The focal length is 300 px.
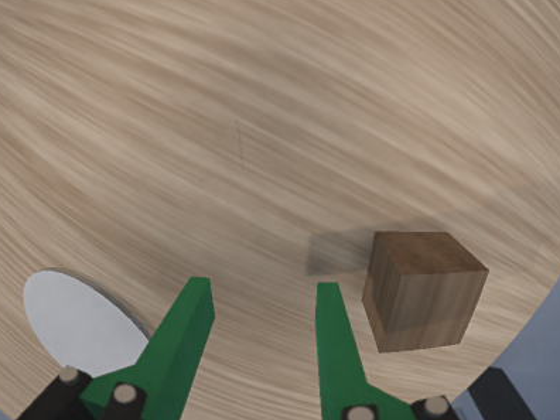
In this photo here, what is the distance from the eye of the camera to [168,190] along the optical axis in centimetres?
11.1

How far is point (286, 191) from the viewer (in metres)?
0.109

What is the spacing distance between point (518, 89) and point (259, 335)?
6.23 inches

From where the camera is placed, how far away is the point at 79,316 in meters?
0.134

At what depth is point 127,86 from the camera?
9.8cm

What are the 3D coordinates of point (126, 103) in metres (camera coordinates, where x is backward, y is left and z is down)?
(-0.101, 0.060, -0.039)

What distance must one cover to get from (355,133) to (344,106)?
10 millimetres

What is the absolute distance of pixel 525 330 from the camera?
117.8 centimetres

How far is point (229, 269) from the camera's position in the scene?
0.122m

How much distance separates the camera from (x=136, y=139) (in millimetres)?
105

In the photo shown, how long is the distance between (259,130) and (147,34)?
0.057 meters

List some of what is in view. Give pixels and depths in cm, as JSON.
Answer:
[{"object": "coaster", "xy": [82, 323], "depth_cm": 13.6}, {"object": "block", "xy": [420, 290], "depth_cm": 8.4}]

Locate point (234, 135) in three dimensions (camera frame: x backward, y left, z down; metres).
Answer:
(-0.103, 0.016, -0.026)

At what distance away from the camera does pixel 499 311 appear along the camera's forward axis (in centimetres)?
12.8
